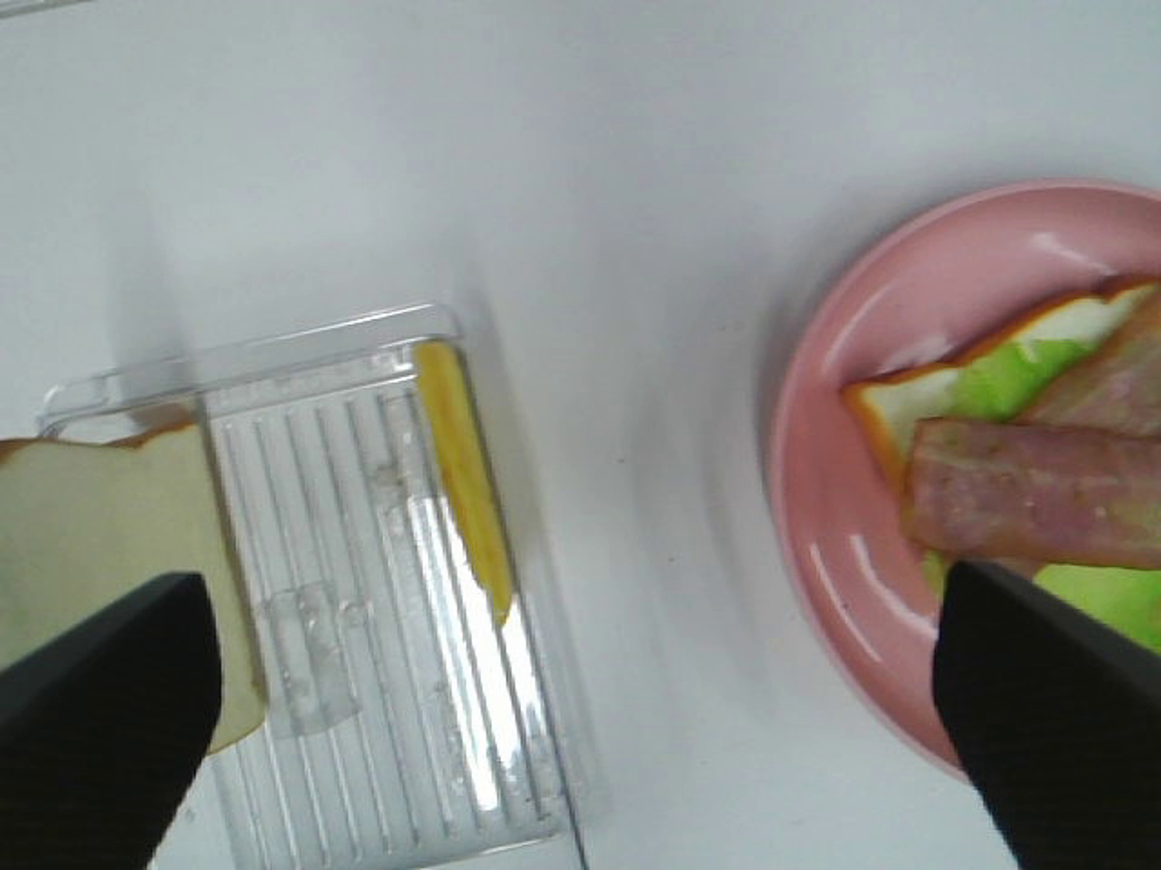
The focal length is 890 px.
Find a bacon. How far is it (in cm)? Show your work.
Position in the image: (1049, 493)
Opposite edges: (1030, 558), (1039, 426)
Size in pixels = √((1039 - 1030)² + (558 - 426)²) = 132 px
Physical size ≈ 4.3 cm
Depth = focal length × physical size / size in pixels = 890 × 4.3 / 132 = 29.0 cm
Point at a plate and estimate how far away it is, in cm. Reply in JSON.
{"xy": [993, 252], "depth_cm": 32.0}
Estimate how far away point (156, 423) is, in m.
0.313
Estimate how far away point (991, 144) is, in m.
0.331
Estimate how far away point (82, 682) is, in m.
0.090
